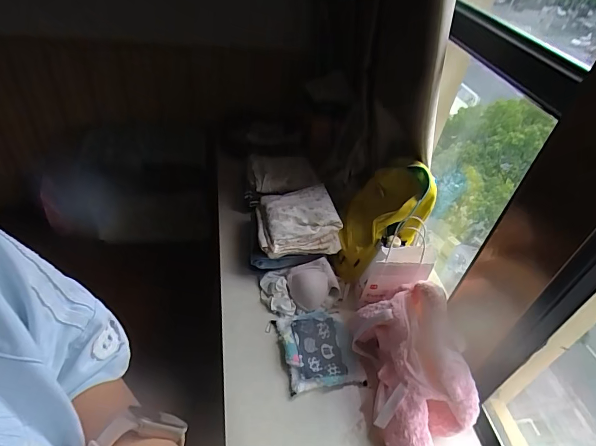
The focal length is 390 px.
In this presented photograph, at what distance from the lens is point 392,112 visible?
122.0 centimetres

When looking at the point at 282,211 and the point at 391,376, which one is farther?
the point at 282,211

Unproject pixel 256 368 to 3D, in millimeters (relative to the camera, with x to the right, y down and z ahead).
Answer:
(-106, 378, 998)

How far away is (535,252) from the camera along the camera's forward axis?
43.31 inches

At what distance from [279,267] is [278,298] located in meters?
0.12

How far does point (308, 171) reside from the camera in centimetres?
158.1

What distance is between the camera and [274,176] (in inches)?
61.38

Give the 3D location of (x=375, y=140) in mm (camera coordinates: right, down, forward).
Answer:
(265, -282, 1313)

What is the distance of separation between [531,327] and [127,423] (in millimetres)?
758

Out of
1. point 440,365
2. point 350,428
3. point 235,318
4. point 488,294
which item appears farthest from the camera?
point 235,318

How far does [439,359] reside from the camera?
825 mm

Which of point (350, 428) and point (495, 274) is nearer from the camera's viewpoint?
point (350, 428)

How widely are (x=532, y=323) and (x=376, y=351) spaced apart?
0.44 m

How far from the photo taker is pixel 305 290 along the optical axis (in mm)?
1187

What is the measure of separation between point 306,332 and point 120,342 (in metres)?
0.77

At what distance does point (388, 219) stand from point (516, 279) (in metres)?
0.37

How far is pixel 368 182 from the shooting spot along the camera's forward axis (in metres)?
1.33

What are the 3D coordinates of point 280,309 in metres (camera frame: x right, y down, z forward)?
(-0.050, 0.253, 1.126)

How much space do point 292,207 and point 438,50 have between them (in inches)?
22.92

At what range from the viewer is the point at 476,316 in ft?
3.30

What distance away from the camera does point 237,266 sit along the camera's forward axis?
4.231ft

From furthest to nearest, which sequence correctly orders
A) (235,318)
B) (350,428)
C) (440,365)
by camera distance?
(235,318), (350,428), (440,365)
